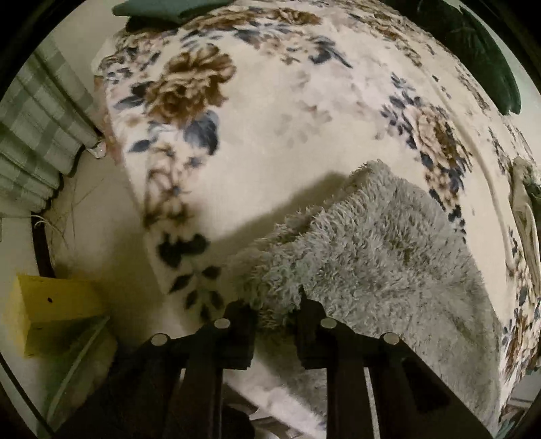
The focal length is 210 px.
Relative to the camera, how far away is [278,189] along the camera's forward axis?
7.05 inches

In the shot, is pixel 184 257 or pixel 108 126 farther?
pixel 108 126

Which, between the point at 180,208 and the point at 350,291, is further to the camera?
the point at 180,208

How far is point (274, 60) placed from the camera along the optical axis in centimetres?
21.1

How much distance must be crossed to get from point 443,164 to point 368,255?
20.2 cm

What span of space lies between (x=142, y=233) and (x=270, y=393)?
197 mm

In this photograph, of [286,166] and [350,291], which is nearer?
[350,291]

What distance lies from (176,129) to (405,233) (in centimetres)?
24.5

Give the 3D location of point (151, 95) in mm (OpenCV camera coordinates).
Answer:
(-171, -192, 215)

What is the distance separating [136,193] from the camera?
178 mm

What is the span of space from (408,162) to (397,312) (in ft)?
0.525

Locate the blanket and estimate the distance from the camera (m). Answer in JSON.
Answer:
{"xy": [277, 111], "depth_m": 0.195}

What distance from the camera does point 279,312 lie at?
8.8 centimetres

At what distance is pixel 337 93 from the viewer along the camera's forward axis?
0.201 metres

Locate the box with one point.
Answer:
[51,304]

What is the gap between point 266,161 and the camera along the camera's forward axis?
0.608 feet

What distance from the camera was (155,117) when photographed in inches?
7.99

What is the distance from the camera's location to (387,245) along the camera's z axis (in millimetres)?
131

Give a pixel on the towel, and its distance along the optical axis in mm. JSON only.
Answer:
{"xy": [389, 257], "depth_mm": 130}

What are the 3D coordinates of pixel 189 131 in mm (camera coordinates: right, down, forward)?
(-89, -107, 196)
